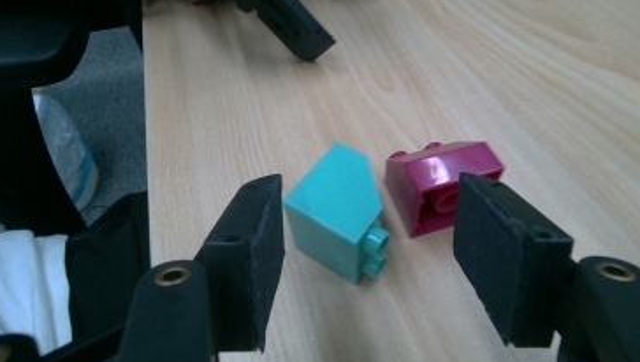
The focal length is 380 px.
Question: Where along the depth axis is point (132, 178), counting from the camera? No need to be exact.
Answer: ~1.08 m

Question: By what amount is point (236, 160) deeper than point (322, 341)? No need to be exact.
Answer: ~0.05 m

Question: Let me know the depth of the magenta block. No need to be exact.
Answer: ~0.12 m

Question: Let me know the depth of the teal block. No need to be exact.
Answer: ~0.12 m

